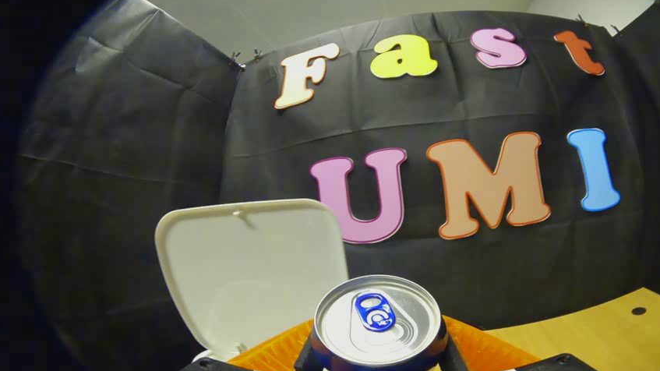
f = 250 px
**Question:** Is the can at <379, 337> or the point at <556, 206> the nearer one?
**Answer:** It looks like the can at <379, 337> is nearer.

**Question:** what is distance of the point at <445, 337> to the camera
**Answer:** 87 mm.

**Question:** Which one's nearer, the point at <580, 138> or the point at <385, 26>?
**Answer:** Looks like the point at <580, 138>.

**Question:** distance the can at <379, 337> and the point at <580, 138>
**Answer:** About 758 mm, straight-line.

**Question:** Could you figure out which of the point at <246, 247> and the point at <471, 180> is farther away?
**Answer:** Farther: the point at <471, 180>

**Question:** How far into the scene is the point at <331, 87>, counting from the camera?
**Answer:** I'd say 827 mm.

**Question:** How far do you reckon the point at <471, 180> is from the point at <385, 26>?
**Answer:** Roughly 776 mm in a straight line.

